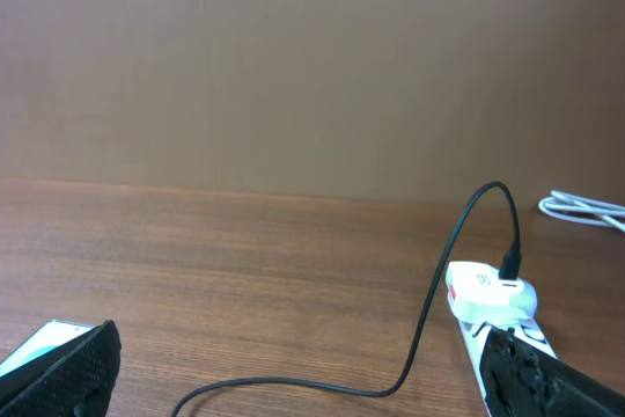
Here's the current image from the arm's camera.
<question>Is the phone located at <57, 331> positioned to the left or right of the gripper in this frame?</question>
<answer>Left</answer>
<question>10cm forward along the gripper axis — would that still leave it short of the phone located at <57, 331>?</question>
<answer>Yes</answer>
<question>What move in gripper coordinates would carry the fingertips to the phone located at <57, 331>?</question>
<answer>22.3cm to the left, then 17.2cm down, then 18.7cm forward</answer>
